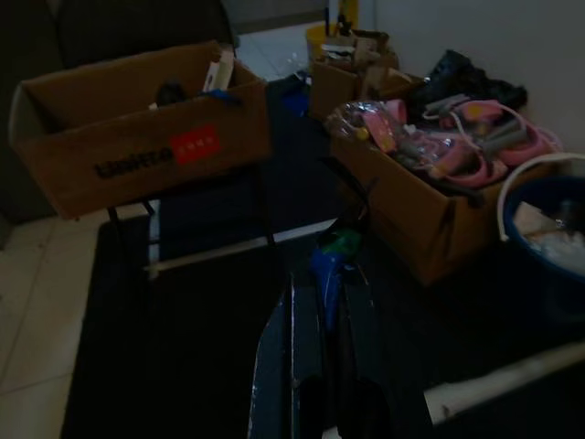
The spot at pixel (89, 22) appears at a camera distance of 96.8 cm.
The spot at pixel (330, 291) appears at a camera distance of 8.4 cm.
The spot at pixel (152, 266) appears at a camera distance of 123.5 cm.
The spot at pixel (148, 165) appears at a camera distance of 79.0 cm.
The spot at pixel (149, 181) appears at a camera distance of 81.6 cm.
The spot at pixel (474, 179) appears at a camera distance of 89.9 cm.
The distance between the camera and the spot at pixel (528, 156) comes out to 88.3 cm.
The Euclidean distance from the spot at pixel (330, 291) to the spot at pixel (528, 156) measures 98.3 cm.
